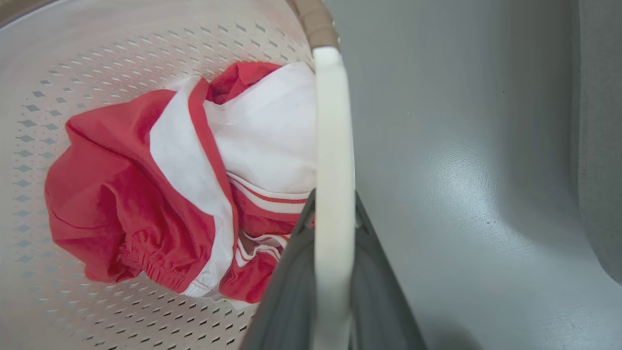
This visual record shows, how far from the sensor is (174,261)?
0.604 feet

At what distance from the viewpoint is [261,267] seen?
0.188 m

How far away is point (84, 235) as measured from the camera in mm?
184

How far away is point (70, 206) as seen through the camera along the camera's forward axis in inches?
6.95

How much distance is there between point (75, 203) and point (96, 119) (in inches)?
2.31

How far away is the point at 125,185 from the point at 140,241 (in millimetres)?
38

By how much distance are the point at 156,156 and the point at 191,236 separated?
2.39 inches

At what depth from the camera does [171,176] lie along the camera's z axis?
0.557 feet

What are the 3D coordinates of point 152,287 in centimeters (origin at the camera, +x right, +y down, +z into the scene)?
(-13.1, 9.4, 22.5)

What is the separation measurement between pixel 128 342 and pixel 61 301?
0.066 meters

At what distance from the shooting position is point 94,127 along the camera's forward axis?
0.619 feet

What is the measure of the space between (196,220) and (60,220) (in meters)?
0.090

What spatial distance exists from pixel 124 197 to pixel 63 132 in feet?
0.283

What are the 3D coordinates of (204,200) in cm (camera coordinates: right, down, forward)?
(-6.7, 1.6, 17.3)

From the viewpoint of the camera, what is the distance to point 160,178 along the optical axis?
0.602 ft

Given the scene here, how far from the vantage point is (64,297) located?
20.6 centimetres

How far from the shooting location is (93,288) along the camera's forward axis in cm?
21.6

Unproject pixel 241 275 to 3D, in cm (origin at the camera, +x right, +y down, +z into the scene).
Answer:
(-4.8, 7.1, 18.9)
